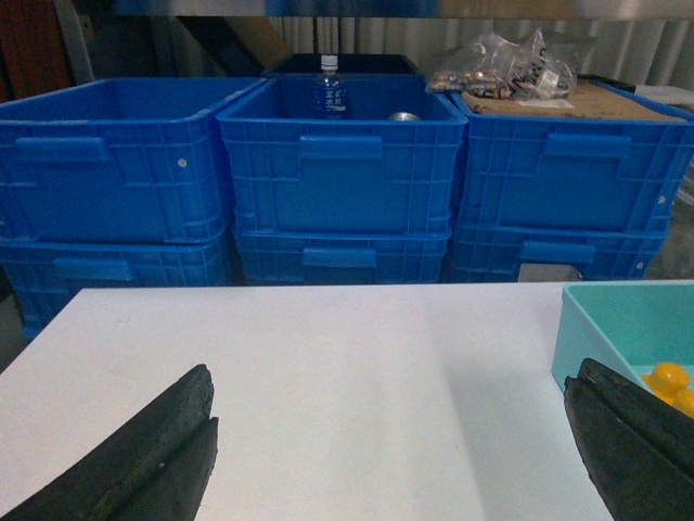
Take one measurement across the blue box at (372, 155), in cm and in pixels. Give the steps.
True size ~ 29.0 cm
Edge pixels: (230, 155), (455, 155)
Size in pixels = 455 - 230 = 225 px
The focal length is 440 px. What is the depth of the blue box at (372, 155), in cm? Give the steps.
Distance = focal length * true size / size in pixels = 440 * 29.0 / 225 = 56.7 cm
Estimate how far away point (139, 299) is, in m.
0.562
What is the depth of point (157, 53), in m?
1.114
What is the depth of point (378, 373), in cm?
45.2
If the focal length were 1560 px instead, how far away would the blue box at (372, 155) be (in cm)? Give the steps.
Distance = focal length * true size / size in pixels = 1560 * 29.0 / 225 = 201.1 cm
